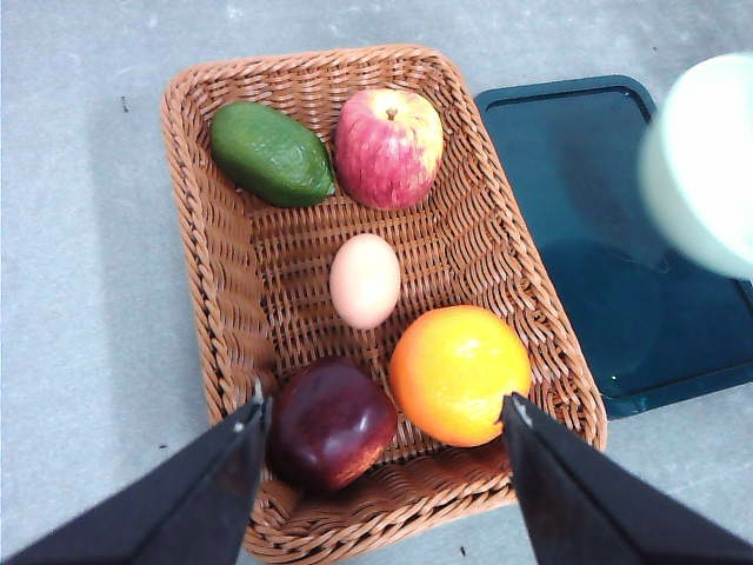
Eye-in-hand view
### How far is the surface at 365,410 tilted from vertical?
70°

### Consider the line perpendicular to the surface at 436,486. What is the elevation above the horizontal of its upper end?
20°

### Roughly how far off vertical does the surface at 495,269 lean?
24°

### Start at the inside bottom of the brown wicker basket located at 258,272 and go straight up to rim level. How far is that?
57 mm

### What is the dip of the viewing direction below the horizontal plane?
66°

